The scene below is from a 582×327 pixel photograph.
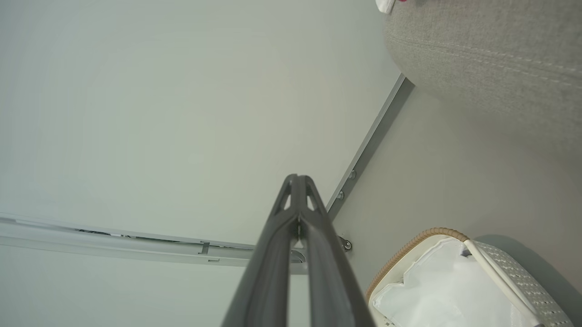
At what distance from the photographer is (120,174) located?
65.8 centimetres

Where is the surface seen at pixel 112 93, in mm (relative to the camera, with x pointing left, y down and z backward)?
(444, -175, -541)

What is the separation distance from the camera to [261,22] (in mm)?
517

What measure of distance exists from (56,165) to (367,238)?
3.148 feet

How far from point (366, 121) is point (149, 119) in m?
0.622

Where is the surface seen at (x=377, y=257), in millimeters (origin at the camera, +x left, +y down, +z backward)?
(-261, 284, -663)

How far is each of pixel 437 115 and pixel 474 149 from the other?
0.463 feet

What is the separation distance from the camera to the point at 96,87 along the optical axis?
525 millimetres

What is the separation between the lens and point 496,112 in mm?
195

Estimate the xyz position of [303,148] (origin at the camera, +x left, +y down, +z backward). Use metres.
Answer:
(-0.040, -0.047, -0.712)

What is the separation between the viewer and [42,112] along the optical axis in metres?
0.530

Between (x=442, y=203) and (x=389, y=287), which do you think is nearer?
(x=389, y=287)

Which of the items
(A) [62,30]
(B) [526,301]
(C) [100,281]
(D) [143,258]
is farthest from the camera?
(D) [143,258]

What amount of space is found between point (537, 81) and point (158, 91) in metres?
0.666

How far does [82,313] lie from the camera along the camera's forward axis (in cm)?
52.5

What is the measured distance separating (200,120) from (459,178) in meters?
0.658

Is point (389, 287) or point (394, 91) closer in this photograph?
point (389, 287)

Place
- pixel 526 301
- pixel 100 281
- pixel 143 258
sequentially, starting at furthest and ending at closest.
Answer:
pixel 143 258 > pixel 100 281 > pixel 526 301

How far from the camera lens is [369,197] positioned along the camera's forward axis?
75.6 centimetres

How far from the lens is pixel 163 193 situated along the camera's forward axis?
72.3cm

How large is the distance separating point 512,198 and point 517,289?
0.686 ft

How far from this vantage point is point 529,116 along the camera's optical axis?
160mm

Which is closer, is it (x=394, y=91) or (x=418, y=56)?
(x=418, y=56)
